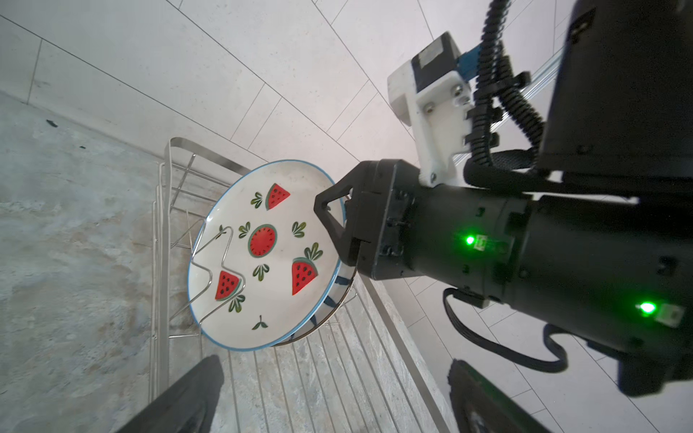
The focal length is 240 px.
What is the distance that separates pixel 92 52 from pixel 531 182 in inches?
19.47

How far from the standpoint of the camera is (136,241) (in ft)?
0.957

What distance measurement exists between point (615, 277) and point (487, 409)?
0.068 meters

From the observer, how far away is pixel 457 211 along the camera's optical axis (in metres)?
0.131

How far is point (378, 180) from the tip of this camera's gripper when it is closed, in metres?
0.092

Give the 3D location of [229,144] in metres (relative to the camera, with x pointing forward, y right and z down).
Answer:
(0.472, -0.207, -0.158)

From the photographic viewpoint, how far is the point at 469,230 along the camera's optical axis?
12.4 centimetres

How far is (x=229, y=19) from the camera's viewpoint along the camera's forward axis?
345 mm

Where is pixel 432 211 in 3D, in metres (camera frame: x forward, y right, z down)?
(0.140, 0.057, -0.010)

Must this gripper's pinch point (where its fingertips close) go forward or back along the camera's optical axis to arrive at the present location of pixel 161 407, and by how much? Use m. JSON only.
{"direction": "back", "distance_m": 0.029}

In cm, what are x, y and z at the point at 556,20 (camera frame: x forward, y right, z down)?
(56.2, 51.5, -45.7)

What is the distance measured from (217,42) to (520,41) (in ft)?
2.172

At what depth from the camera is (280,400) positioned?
0.970 ft

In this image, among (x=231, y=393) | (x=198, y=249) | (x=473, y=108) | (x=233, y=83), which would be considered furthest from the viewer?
(x=233, y=83)

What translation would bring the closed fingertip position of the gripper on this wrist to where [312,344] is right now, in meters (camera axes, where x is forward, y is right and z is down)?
(0.293, -0.035, 0.119)

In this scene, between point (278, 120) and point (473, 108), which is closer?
point (473, 108)

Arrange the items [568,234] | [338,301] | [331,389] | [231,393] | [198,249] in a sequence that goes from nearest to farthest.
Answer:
1. [568,234]
2. [338,301]
3. [231,393]
4. [198,249]
5. [331,389]

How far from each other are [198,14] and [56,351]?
0.392 m

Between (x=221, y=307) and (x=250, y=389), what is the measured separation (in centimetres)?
9.8

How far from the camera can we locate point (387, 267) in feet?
0.474

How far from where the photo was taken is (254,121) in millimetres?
461

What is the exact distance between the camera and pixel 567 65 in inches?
3.40

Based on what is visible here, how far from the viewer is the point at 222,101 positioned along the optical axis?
1.366 ft

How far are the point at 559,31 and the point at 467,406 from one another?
880mm

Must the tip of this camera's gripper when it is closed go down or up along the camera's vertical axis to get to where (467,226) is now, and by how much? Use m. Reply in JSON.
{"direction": "up", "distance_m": 0.053}

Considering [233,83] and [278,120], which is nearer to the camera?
[233,83]

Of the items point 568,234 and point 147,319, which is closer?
point 568,234
